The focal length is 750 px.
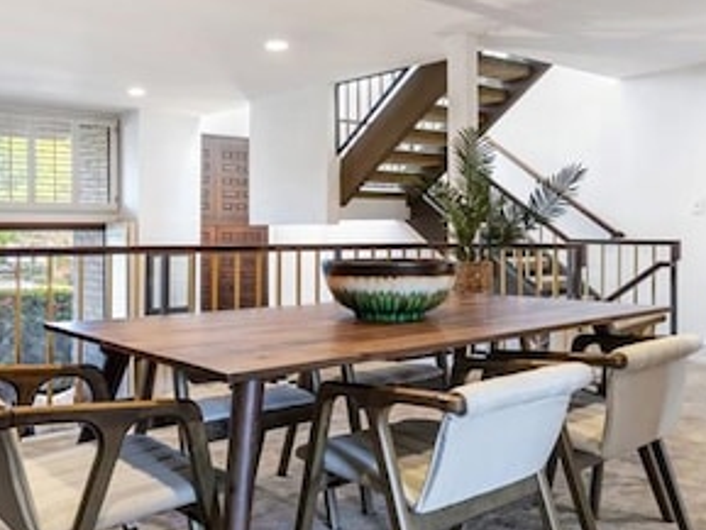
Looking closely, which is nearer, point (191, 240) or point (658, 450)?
point (658, 450)

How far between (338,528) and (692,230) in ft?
16.9

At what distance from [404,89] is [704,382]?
3420 millimetres

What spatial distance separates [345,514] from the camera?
255 cm

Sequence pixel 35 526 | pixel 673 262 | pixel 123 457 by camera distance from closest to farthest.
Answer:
pixel 35 526 → pixel 123 457 → pixel 673 262

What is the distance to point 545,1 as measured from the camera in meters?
4.52

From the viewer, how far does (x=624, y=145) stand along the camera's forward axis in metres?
6.98

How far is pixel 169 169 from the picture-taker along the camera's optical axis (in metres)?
7.92

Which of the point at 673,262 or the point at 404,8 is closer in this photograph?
the point at 404,8

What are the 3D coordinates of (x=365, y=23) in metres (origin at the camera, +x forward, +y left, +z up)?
(4.90, -0.07, 1.59)

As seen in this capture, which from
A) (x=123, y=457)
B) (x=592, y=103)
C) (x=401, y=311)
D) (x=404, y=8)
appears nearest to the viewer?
(x=123, y=457)

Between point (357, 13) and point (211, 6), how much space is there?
2.99 feet

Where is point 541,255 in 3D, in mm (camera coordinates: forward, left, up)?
(5946, -1453, 79)

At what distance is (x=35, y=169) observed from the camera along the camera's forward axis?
24.7 feet

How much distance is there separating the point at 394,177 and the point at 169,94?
2332mm

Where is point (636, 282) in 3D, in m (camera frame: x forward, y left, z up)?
(6.35, -2.33, -0.14)

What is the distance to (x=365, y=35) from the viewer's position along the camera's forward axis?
5203 millimetres

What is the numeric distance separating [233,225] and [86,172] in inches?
78.7

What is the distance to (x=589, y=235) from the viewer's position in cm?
720

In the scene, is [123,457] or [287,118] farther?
[287,118]

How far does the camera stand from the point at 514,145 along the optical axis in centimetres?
790

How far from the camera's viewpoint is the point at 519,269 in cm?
552

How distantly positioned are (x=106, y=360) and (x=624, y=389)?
1.38m
